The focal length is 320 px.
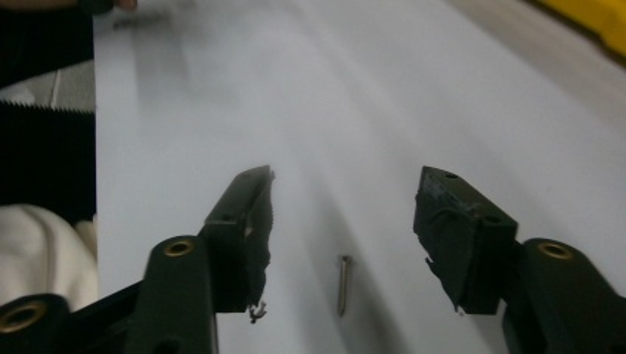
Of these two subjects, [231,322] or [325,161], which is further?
[325,161]

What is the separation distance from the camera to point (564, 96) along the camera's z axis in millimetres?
172

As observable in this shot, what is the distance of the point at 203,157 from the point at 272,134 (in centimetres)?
4.3

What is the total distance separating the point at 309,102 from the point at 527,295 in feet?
0.530

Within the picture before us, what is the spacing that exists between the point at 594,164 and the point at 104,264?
0.802 ft

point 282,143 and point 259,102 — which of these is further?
point 259,102

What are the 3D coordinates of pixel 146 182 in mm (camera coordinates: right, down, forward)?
(-97, 3, 188)

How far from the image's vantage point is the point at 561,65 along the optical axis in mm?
184

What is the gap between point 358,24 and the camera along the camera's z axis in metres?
0.236

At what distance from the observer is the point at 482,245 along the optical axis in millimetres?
70

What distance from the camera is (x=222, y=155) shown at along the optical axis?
0.620ft

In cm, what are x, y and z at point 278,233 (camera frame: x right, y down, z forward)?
(-1.7, 2.8, 15.7)

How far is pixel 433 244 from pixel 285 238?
80mm

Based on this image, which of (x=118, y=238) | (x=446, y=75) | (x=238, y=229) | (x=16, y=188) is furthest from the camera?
(x=16, y=188)

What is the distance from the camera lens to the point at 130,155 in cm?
20.2

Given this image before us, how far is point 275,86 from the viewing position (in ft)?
0.701

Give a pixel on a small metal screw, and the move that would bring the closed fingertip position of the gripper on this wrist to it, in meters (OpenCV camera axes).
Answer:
(343, 283), offset (0.004, 0.040, 0.026)

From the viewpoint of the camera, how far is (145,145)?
0.205 meters
